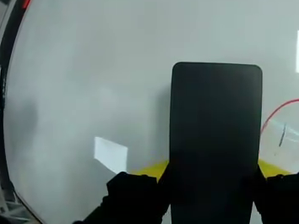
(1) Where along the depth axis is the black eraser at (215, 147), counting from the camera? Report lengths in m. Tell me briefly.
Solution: The camera sees the black eraser at (215, 147) at a depth of 0.085 meters.
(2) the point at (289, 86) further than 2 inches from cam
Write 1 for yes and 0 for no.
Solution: 1
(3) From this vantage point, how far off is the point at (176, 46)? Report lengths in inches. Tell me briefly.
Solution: The range from the camera to the point at (176, 46) is 5.1 inches.
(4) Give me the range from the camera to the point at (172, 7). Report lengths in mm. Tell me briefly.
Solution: Looking through the camera, the point at (172, 7) is about 130 millimeters away.
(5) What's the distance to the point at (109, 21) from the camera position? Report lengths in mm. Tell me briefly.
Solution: The z-distance from the camera to the point at (109, 21) is 156 millimeters.
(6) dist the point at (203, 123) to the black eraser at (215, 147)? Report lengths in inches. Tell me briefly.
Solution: The estimated distance from the black eraser at (215, 147) to the point at (203, 123) is 0.5 inches.
